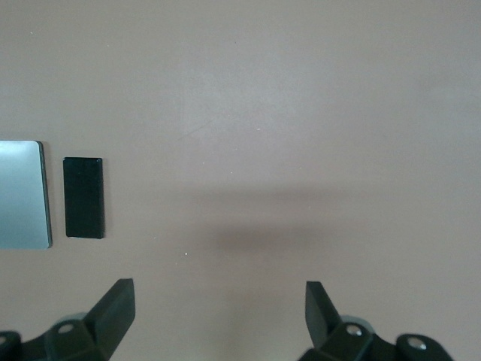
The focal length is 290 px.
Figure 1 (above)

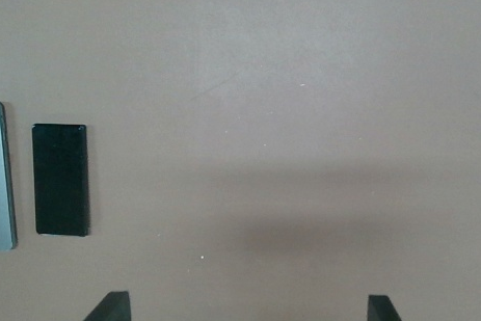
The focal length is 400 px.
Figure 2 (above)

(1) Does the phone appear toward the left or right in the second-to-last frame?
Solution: left
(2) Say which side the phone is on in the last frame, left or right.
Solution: left
